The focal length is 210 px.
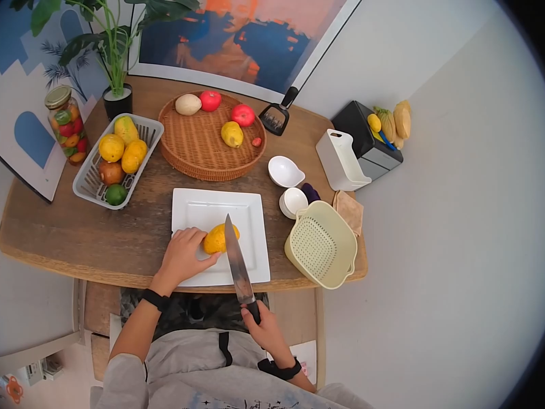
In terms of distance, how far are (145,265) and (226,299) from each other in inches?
11.65

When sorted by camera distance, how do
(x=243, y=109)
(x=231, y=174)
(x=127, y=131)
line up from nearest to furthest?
1. (x=127, y=131)
2. (x=231, y=174)
3. (x=243, y=109)

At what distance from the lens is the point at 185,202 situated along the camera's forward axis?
1.566 feet

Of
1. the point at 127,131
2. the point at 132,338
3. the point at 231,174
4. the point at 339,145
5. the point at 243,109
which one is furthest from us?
the point at 339,145

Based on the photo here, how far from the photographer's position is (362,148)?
85.7 cm

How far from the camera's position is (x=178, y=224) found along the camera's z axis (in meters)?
0.45

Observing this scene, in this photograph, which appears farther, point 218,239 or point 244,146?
point 244,146

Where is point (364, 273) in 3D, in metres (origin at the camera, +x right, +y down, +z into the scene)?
(0.341, 0.247, 0.684)

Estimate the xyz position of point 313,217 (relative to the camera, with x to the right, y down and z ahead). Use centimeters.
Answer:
(13.3, 4.0, 66.2)

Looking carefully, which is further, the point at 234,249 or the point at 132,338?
the point at 234,249

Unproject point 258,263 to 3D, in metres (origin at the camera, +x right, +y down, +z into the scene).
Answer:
(-0.034, 0.147, 0.509)

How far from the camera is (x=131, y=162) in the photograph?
386 millimetres

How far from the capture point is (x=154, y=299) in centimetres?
32.1

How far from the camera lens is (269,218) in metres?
0.60

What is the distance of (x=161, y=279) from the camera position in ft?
1.15

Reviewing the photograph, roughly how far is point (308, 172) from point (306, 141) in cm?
15.0

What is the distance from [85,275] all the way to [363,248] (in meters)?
0.87

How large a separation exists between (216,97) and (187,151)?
0.710ft

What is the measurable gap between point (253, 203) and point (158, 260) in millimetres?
289

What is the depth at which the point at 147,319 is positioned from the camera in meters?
0.30

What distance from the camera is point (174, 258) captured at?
0.38 meters

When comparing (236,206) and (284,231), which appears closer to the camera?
(236,206)

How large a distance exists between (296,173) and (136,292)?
59.2cm
